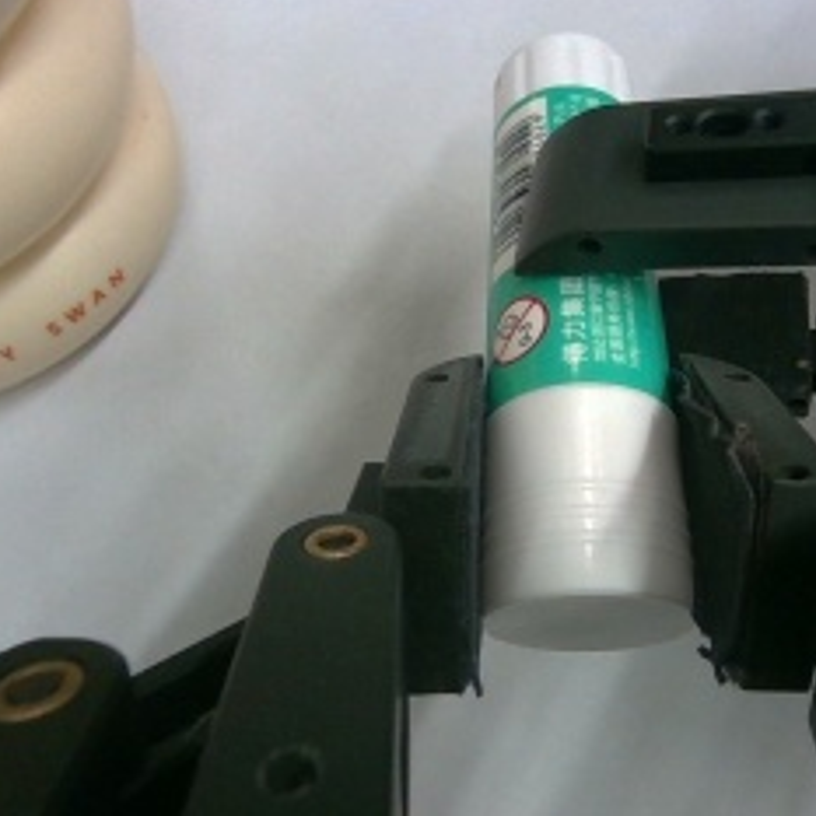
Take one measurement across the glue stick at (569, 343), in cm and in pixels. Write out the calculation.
True size ≈ 2.1 cm
Opposite edges: (488, 343), (663, 343)
Size in pixels = 663 - 488 = 175 px
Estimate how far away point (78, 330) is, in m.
0.143
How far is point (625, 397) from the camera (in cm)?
8.2
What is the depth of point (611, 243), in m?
0.086
